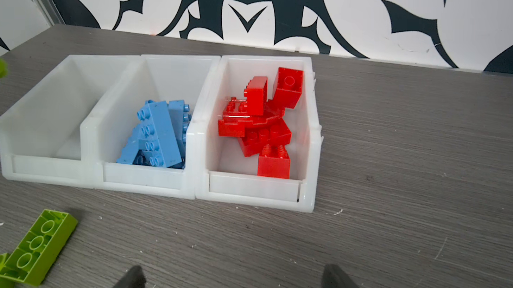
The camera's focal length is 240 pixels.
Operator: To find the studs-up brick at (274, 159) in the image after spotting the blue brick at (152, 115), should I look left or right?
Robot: Right.
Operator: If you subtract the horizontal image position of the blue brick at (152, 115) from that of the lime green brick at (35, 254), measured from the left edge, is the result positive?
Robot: No.
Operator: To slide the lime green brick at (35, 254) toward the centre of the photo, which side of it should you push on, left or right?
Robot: Left.
